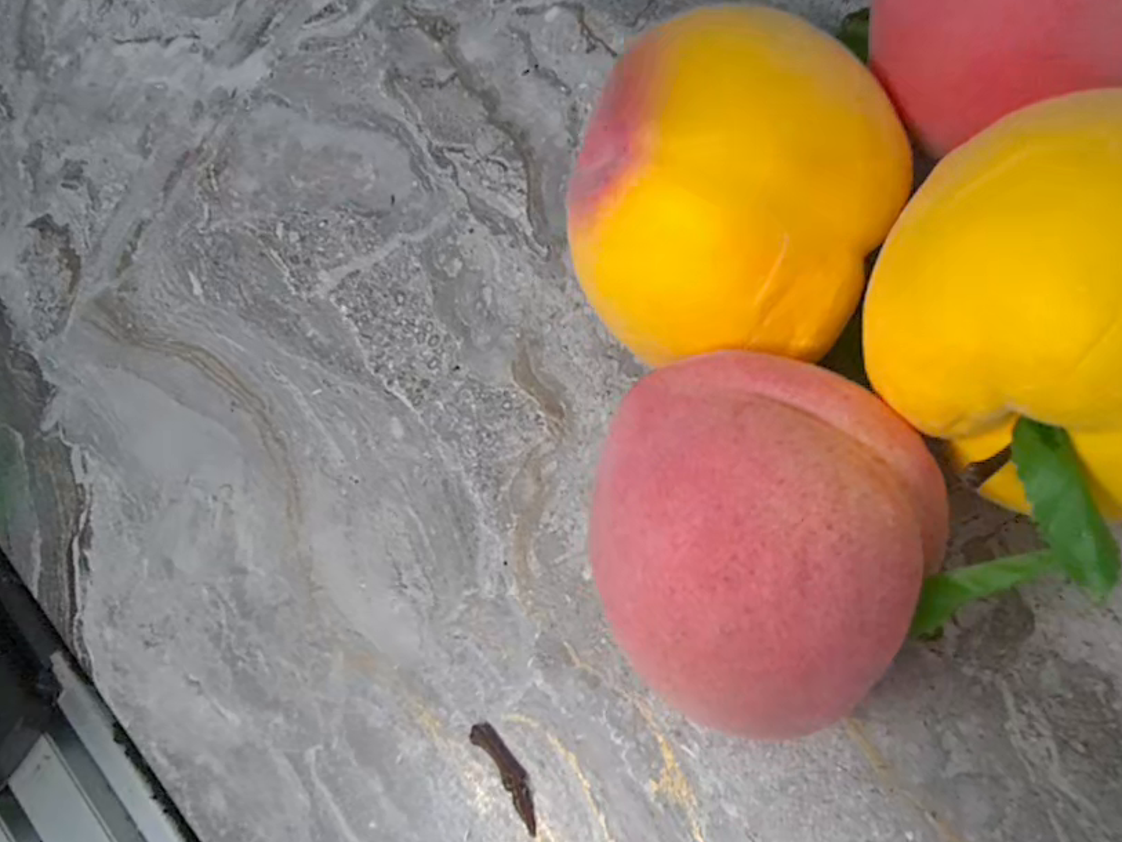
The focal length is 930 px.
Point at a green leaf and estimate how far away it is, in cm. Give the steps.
Location: (1041, 450)
Edge pixels: (1026, 418), (1104, 600)
Apparent size = √((1104 - 1026)² + (600 - 418)²) = 198 px
Real size ≈ 3.6 cm
Depth = focal length · real size / apparent size = 930 · 3.6 / 198 = 16.9 cm
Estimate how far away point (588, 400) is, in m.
0.28
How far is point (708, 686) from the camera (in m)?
0.18
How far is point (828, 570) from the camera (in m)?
0.17
